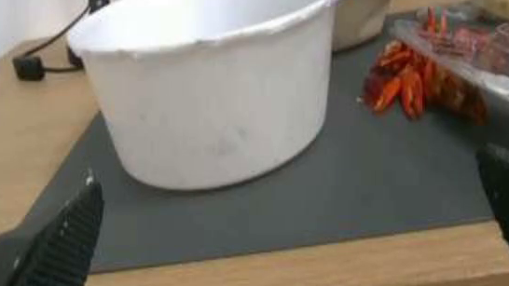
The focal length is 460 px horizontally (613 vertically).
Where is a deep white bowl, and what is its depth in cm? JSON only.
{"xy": [212, 74], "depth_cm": 29.4}
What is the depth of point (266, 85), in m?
0.31
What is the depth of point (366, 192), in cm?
30.7
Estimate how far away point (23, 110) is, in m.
0.56
